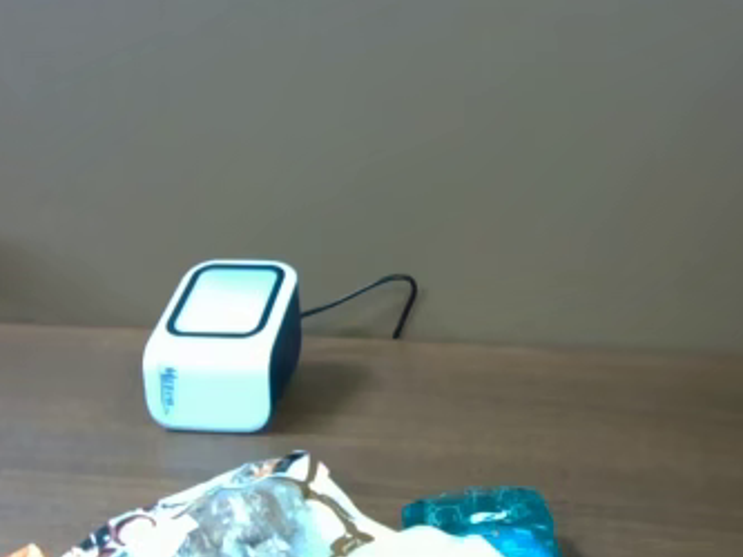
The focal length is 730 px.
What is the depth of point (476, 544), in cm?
32.7
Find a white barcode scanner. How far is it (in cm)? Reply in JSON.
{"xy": [224, 346], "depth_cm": 48.4}
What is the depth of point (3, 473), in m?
0.456
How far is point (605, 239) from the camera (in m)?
0.581
